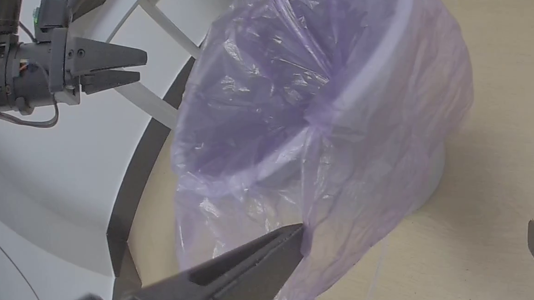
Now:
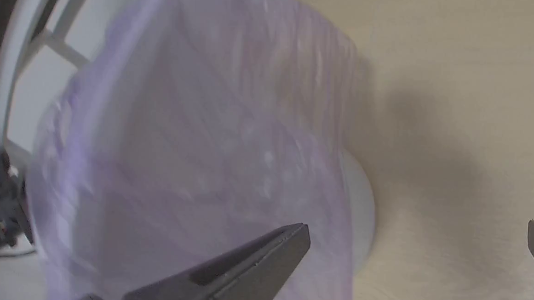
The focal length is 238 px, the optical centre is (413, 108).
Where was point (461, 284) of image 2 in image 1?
[503, 217]
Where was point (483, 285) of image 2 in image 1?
[521, 218]
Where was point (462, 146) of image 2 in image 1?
[510, 118]
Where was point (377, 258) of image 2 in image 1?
[439, 194]
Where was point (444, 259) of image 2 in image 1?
[491, 196]
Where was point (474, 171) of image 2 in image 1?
[518, 135]
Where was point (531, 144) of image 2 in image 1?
out of view
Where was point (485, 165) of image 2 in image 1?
[526, 132]
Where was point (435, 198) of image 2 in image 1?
[488, 152]
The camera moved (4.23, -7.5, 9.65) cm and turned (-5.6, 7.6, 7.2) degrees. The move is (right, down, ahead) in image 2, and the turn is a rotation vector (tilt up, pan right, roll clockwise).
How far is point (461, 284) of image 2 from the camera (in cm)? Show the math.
In image 1: (503, 217)
Lens distortion: too large to triangulate
Depth by eye ~ 19.3 cm
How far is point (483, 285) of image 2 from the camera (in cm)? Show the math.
In image 1: (521, 218)
Lens distortion: too large to triangulate
Depth by eye ~ 18.9 cm
